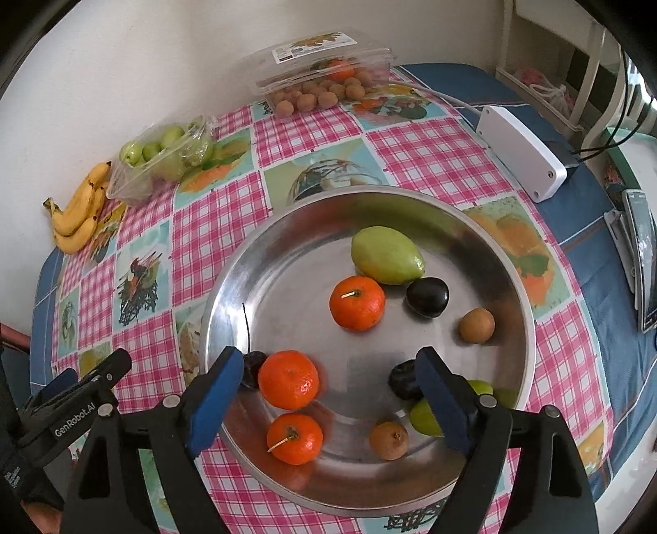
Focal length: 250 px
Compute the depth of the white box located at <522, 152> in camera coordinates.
17.1 cm.
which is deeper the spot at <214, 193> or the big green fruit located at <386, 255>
The spot at <214, 193>.
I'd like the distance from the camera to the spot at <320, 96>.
26.7 cm.
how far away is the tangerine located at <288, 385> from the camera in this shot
14.3 cm.
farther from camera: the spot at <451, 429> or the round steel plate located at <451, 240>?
The round steel plate located at <451, 240>.
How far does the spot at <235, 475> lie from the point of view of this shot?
15.2 cm.
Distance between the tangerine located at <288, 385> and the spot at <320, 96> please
33.1 cm.
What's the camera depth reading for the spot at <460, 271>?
17.2 cm.
